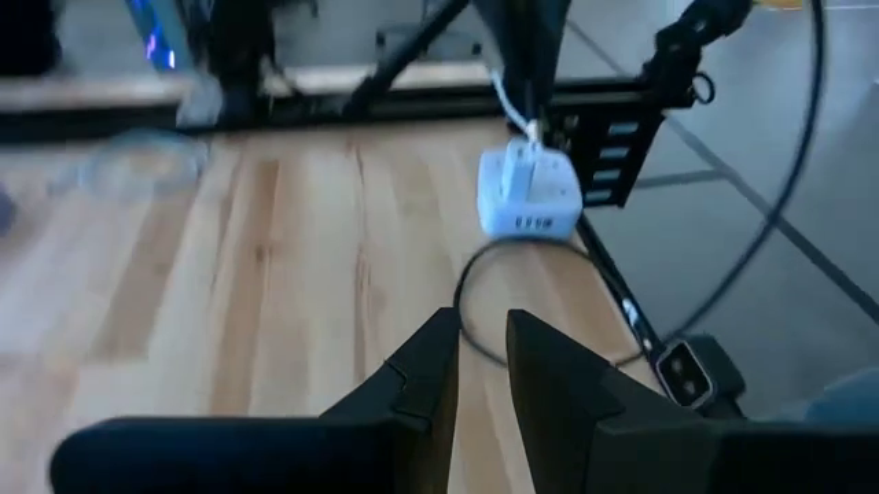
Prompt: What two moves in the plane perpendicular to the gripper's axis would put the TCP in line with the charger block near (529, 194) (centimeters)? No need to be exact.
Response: 8 to the right, then 4 down

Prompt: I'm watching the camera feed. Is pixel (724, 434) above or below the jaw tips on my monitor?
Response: below

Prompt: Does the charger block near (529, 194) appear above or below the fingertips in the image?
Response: above

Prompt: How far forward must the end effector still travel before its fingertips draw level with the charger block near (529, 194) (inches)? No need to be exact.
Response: 13

